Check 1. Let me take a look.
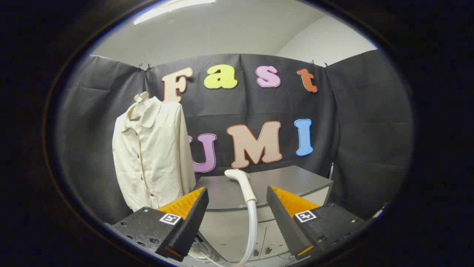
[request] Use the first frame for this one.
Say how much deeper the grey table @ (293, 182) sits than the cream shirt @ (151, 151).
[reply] About 8.0 cm
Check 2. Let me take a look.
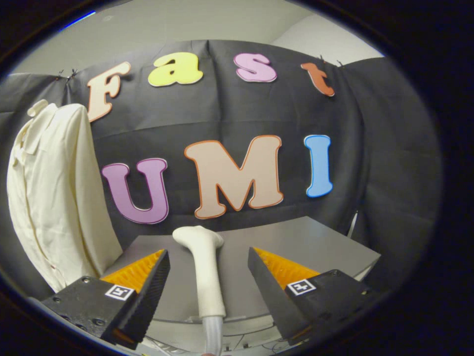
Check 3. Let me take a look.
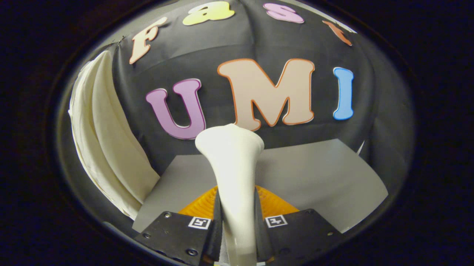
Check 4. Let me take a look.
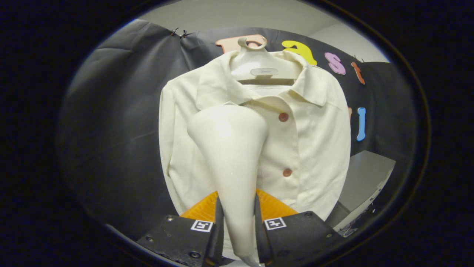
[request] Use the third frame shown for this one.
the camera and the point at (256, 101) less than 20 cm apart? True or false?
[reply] False
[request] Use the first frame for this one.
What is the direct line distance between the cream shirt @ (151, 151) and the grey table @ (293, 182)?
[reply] About 53.2 cm
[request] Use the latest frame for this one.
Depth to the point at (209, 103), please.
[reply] About 15.6 cm
